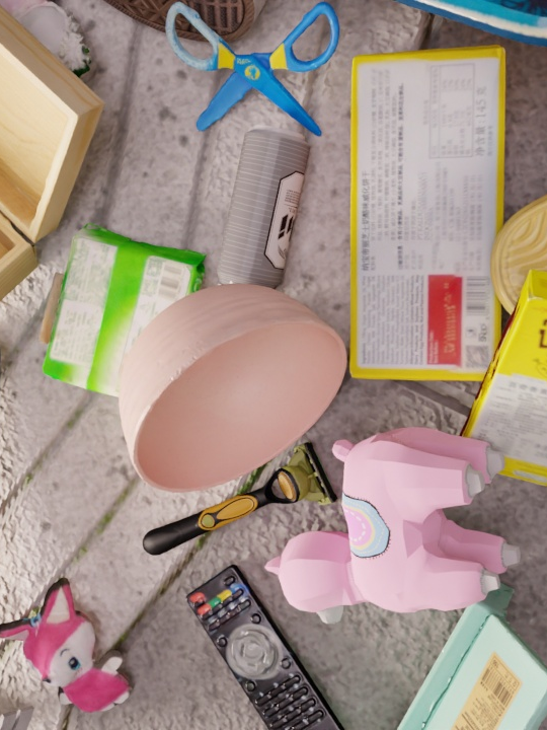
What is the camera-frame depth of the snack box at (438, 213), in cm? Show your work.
Edge pixels: (427, 50), (427, 380)
Real span parallel to the image plane ≈ 20.6 cm
Span in pixels = 380 − 50 = 330 px
Focal length ≈ 930 px
Depth = focal length × real span / span in pixels = 930 × 20.6 / 330 = 58.1 cm
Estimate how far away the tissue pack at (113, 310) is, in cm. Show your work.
Edge pixels: (144, 242), (105, 395)
Real span parallel to the image plane ≈ 10.9 cm
Span in pixels = √((144 − 105)² + (395 − 242)²) = 158 px
Depth = focal length × real span / span in pixels = 930 × 10.9 / 158 = 64.2 cm
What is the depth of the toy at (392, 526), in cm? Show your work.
Edge pixels: (267, 563), (517, 563)
Real span parallel to the image plane ≈ 15.6 cm
Span in pixels = 517 − 267 = 250 px
Depth = focal length × real span / span in pixels = 930 × 15.6 / 250 = 58.0 cm
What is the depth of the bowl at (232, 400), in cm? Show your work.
Edge pixels: (118, 384), (341, 384)
Real span parallel to the image plane ≈ 14.1 cm
Span in pixels = 341 − 118 = 223 px
Depth = focal length × real span / span in pixels = 930 × 14.1 / 223 = 58.8 cm
